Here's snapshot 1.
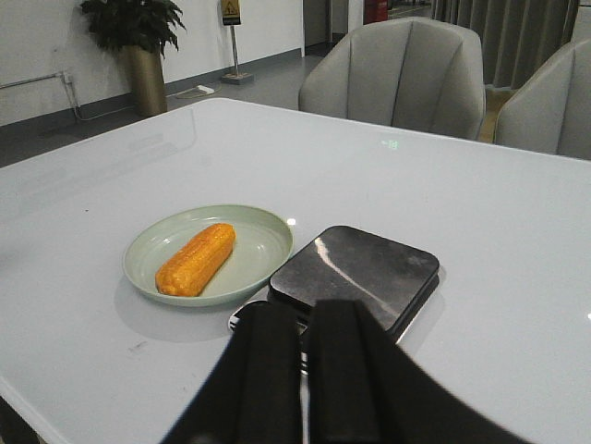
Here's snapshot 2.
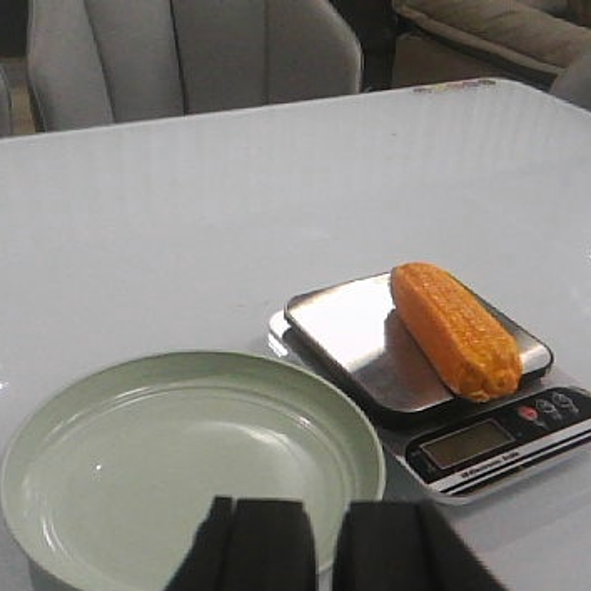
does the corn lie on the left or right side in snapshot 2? right
